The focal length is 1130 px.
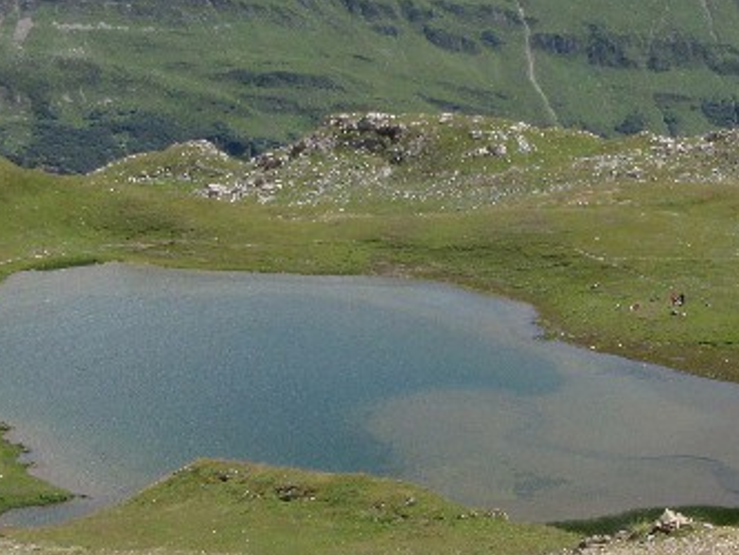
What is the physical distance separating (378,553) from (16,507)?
25.9 metres

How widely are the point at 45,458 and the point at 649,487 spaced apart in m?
40.5

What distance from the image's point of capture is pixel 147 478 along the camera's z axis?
7530 centimetres

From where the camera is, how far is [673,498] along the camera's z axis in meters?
69.7

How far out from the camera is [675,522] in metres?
55.4

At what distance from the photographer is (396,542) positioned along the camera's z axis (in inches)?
2332

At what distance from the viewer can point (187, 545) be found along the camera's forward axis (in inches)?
2362

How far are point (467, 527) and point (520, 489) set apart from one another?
11.5 m

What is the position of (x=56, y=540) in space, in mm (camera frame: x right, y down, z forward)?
(-15905, 13694, 60930)

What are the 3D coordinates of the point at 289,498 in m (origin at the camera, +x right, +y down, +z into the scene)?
(-4.36, 12.85, 66.42)

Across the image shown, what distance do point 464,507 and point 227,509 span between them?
1367 centimetres

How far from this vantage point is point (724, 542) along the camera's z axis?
5277 cm

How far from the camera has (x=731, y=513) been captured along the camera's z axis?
6657 centimetres

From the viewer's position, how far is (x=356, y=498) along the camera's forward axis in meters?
65.1

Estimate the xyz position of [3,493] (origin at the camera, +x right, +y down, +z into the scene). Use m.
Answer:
(-22.15, 13.39, 72.74)

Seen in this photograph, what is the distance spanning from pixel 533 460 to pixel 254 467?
1903 cm

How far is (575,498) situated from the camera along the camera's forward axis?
70.4m
